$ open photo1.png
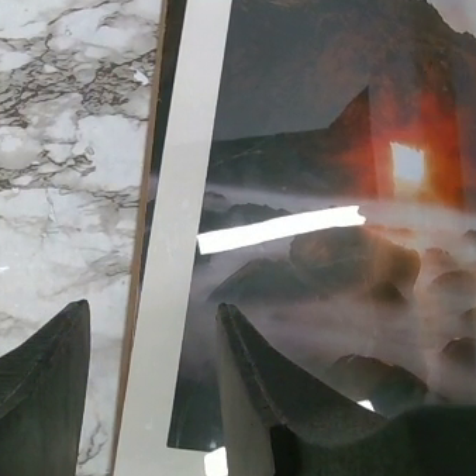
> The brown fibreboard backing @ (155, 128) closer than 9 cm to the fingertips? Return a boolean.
false
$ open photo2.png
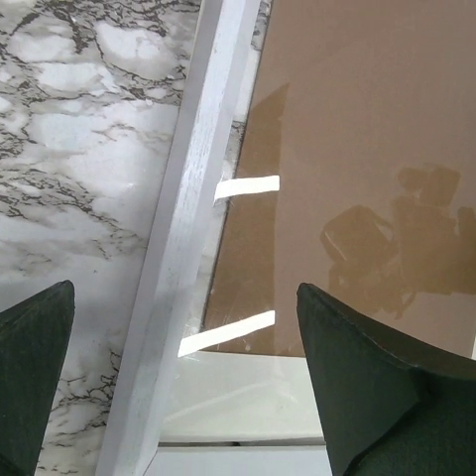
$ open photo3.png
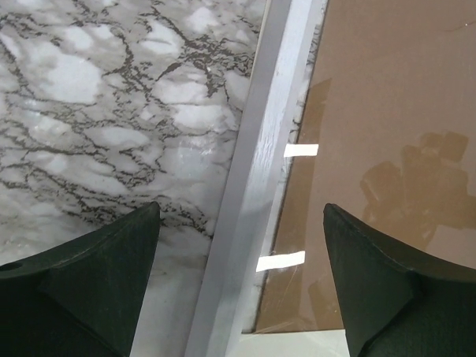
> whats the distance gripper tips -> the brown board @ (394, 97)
14.9 cm
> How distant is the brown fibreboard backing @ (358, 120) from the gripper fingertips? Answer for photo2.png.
16.8 cm
